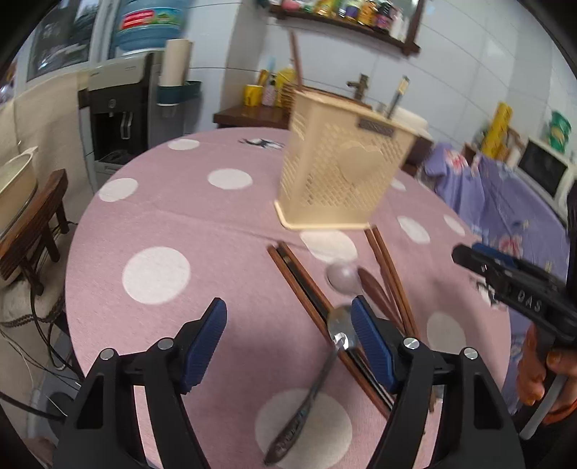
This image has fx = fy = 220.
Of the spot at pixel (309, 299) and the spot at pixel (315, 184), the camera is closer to the spot at pixel (309, 299).
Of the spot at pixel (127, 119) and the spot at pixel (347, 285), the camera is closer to the spot at pixel (347, 285).
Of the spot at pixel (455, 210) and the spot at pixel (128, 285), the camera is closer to the spot at pixel (128, 285).
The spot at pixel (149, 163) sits 32.6 centimetres from the camera.
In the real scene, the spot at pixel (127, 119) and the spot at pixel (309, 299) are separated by 79.4 centimetres, point to point.
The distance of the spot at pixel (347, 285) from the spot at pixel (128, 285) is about 21.4 centimetres.
